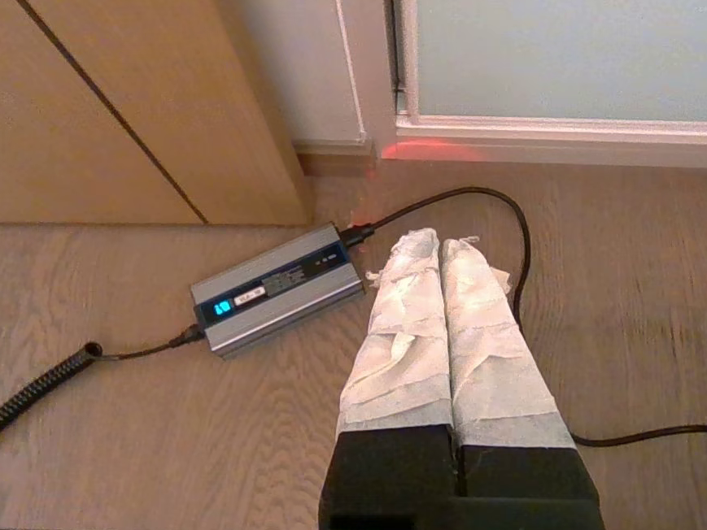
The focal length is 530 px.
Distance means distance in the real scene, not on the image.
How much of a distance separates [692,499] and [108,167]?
0.853 m

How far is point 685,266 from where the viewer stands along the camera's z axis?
751mm

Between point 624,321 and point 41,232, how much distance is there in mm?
922

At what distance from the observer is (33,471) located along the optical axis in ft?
2.472

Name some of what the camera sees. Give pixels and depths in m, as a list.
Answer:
- charger box (278, 286): 0.756 m

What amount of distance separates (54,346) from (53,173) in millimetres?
269

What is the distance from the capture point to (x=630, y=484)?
2.131ft

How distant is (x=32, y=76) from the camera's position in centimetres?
55.2

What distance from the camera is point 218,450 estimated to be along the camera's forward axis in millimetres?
731

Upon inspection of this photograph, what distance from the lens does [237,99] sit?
1.842ft

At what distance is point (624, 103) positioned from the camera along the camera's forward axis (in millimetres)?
733

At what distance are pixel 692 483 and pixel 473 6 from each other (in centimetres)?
64.6

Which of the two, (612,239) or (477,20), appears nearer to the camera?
(477,20)

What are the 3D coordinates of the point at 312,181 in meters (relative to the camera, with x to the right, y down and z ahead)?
(-0.068, -0.137, 0.880)

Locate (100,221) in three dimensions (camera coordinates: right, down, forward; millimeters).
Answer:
(-397, -68, 855)

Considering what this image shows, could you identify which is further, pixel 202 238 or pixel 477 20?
pixel 202 238

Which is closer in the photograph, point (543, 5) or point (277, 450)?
point (543, 5)

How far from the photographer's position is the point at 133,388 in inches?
30.70
